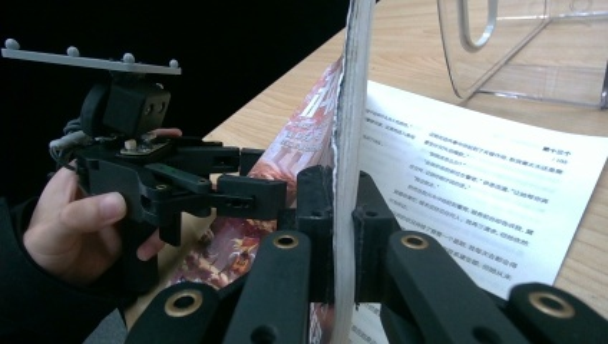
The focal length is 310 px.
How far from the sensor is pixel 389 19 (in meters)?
0.443

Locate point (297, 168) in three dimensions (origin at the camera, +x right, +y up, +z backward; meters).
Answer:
(-0.004, 0.002, -0.205)

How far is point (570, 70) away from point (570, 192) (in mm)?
117

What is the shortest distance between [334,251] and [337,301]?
0.042 feet

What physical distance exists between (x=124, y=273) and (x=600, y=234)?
295 mm

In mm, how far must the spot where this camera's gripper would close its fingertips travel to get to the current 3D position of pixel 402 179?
108

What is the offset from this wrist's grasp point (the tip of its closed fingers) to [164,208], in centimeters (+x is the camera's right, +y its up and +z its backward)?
(-8.2, -1.3, -5.0)

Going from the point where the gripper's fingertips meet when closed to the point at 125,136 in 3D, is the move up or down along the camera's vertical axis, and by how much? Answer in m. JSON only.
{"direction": "up", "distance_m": 0.030}

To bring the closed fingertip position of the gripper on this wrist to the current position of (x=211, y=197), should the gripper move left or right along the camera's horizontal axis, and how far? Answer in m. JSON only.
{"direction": "left", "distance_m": 0.061}

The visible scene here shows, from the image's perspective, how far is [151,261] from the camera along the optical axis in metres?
0.237

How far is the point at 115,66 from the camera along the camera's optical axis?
0.618 feet

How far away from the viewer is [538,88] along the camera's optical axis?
22.3cm

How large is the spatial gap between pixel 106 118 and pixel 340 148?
0.569 feet

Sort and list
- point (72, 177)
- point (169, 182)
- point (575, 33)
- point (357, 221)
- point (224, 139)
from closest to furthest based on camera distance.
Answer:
point (357, 221) → point (169, 182) → point (72, 177) → point (575, 33) → point (224, 139)

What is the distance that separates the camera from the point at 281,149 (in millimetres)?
226

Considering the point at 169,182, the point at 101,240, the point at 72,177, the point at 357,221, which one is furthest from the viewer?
the point at 101,240

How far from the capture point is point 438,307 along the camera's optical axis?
2.01 inches

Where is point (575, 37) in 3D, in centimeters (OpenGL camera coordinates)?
(21.5, 10.6, -24.5)

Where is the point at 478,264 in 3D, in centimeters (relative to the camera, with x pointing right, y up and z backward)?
(8.8, -4.7, -15.5)

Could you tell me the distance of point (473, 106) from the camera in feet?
0.785

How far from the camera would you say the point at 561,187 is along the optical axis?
164 mm

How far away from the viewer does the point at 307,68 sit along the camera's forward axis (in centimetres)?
44.6

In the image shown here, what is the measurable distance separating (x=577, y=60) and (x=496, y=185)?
0.135 m

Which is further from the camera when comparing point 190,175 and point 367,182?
point 190,175

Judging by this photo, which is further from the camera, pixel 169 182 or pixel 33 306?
pixel 33 306

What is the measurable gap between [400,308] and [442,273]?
0.50 inches

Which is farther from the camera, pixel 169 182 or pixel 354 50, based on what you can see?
pixel 169 182
